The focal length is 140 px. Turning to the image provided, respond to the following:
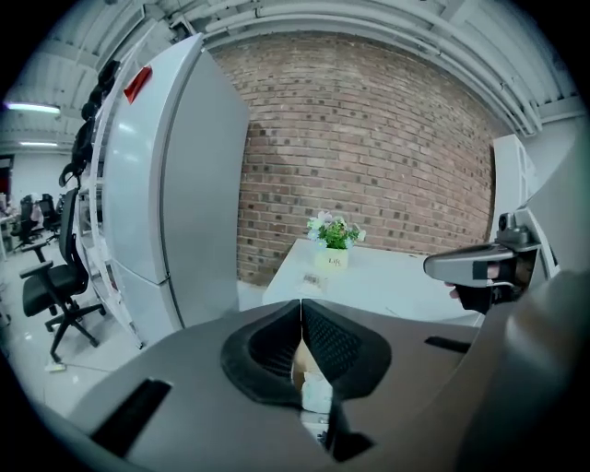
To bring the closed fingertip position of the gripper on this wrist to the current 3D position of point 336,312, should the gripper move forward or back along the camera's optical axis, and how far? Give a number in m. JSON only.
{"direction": "back", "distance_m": 0.030}

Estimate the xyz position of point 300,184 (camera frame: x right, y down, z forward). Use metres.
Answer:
(0.029, -0.294, 0.782)

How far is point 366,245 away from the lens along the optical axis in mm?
819

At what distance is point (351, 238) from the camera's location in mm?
422

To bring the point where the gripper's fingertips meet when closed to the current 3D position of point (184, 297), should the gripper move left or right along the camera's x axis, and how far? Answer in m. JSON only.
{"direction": "left", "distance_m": 0.444}

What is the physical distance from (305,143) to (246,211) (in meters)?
0.549

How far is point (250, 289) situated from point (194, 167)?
84.9 cm

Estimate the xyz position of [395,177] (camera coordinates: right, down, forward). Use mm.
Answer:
(612, -354, 708)

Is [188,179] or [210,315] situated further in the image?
[210,315]

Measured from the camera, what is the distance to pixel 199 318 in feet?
1.699

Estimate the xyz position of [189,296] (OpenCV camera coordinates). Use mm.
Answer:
(-435, 251, 459)

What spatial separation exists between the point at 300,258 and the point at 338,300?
247 mm

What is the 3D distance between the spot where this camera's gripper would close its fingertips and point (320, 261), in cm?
35.2

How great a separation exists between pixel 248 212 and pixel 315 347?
2.798ft

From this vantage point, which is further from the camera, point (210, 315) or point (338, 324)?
point (210, 315)

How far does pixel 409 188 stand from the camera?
711mm

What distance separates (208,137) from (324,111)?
2.214ft

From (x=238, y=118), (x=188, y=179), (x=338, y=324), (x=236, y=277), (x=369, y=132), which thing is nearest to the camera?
(x=338, y=324)

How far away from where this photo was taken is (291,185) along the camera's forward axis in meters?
0.788

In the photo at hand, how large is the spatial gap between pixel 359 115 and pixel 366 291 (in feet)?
3.141

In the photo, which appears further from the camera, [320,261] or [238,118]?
[238,118]

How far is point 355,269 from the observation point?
0.480 metres

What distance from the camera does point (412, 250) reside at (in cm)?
79.0

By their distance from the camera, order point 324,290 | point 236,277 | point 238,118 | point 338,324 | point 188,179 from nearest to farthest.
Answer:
point 338,324 < point 324,290 < point 188,179 < point 238,118 < point 236,277

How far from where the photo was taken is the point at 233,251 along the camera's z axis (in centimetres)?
80.7

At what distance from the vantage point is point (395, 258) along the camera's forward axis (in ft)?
2.156

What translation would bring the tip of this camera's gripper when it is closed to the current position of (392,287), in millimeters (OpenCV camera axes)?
(302, 115, 270)
